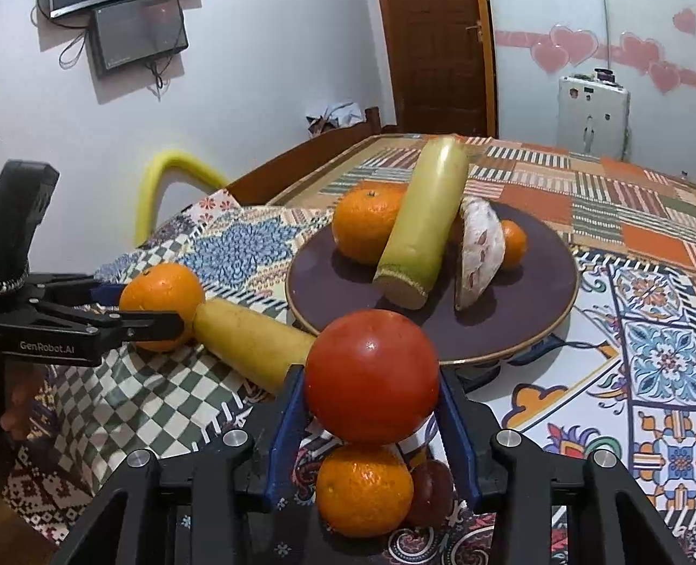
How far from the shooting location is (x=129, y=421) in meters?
0.169

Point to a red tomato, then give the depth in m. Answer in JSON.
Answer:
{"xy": [372, 368], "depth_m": 0.095}

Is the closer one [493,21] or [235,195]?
[235,195]

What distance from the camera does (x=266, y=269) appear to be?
0.291 metres

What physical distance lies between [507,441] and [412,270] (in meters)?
0.118

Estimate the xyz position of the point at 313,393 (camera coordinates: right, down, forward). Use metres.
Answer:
(-0.011, 0.035, 0.102)

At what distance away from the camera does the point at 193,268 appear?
319mm

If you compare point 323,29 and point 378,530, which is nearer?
point 378,530

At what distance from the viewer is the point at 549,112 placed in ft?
5.004

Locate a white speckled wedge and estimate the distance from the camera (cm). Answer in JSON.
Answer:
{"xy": [478, 252], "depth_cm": 17.0}

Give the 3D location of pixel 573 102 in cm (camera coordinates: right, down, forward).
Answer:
(106.4, -88.8, 116.1)

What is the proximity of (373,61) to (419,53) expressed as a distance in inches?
15.45

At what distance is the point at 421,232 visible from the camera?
0.183 meters

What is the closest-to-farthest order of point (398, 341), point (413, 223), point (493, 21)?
point (398, 341), point (413, 223), point (493, 21)

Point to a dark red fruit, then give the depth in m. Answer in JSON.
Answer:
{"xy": [434, 492], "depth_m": 0.103}

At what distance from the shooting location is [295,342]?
0.154m

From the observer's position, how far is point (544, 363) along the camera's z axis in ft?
0.520

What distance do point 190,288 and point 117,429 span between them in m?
0.109

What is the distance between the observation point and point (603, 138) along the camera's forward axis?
1147 mm

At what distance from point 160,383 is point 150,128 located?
129.9cm
